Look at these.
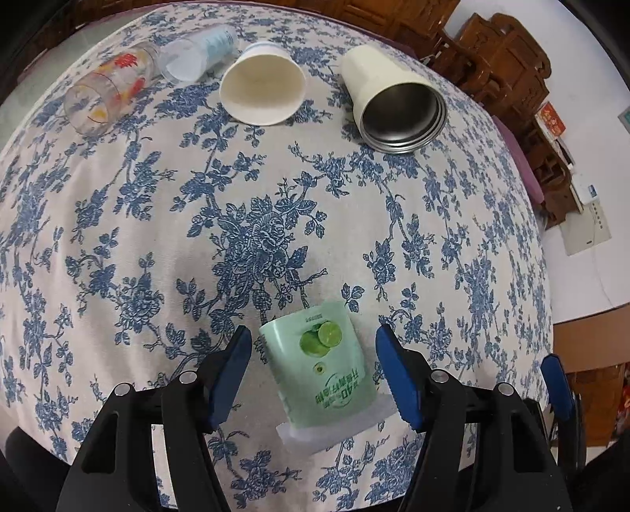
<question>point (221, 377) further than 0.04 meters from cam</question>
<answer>Yes</answer>
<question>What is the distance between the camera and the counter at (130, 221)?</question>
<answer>I'd say 0.129 meters.</answer>
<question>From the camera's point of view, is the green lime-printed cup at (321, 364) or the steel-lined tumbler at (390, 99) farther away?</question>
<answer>The steel-lined tumbler is further away.</answer>
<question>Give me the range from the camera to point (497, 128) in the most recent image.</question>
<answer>Estimated at 0.468 meters.</answer>
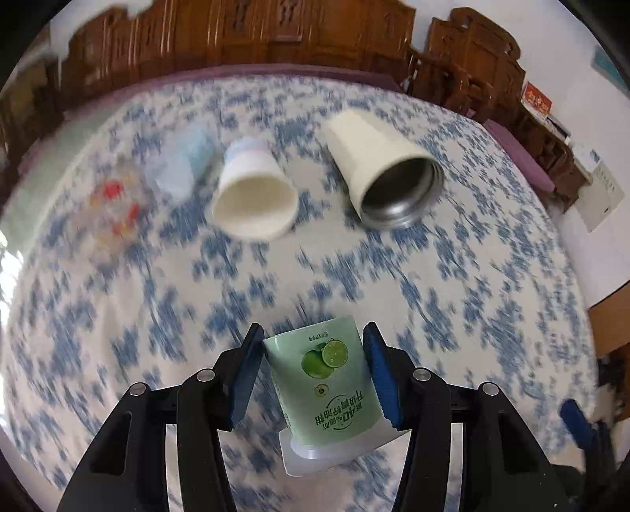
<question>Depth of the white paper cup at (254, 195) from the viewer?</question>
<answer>The camera is 0.182 meters from the white paper cup at (254, 195).</answer>
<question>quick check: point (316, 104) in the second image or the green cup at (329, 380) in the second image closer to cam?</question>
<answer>The green cup at (329, 380) in the second image is the nearer one.</answer>
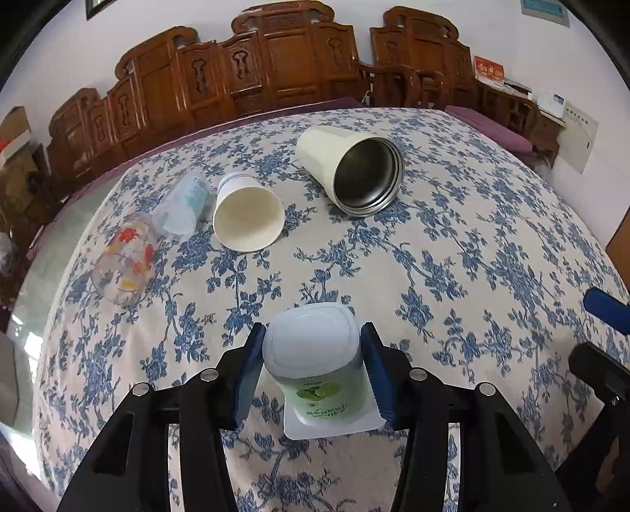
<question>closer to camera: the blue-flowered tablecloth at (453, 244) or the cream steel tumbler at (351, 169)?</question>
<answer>I'd say the blue-flowered tablecloth.</answer>
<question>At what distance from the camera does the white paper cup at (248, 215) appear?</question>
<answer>Approximately 0.223 meters.</answer>
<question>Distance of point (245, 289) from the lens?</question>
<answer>It's 0.215 meters away.</answer>
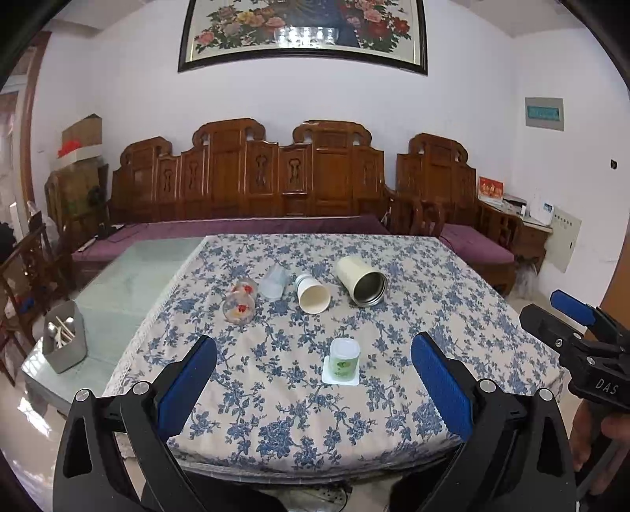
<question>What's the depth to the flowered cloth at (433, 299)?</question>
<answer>It's 0.579 meters away.</answer>
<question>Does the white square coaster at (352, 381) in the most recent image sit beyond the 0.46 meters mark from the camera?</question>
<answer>No</answer>
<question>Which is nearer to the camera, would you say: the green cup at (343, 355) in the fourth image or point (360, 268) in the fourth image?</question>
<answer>The green cup at (343, 355) in the fourth image, I think.</answer>
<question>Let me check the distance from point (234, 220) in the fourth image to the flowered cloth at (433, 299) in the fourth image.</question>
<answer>It comes to 1.258 meters.</answer>
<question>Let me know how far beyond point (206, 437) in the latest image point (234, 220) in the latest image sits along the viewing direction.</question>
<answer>Looks like 1.194 meters.</answer>
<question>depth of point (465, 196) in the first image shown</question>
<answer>Depth: 0.258 meters.</answer>
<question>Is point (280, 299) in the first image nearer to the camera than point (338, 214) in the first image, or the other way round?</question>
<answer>Point (280, 299) in the first image is nearer.</answer>
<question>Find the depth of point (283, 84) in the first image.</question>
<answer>It's 0.154 meters away.</answer>
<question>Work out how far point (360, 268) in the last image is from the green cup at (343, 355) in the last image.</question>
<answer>Best guess: 0.247 meters.</answer>
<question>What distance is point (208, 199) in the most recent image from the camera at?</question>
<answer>About 1.482 meters from the camera.</answer>
